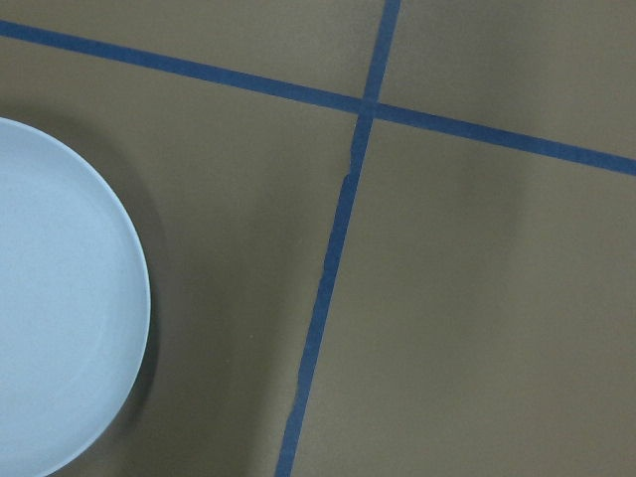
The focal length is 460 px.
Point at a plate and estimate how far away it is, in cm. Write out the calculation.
Position in the image: (74, 272)
Edges: (75, 153), (75, 457)
Size in the image = 457 - 153 = 304 px
Actual size ≈ 18.4 cm
Distance from the camera = focal length × actual size / size in the image = 460 × 18.4 / 304 = 27.8 cm
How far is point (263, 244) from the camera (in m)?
0.300
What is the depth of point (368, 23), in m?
0.297
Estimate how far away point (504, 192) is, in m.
0.297
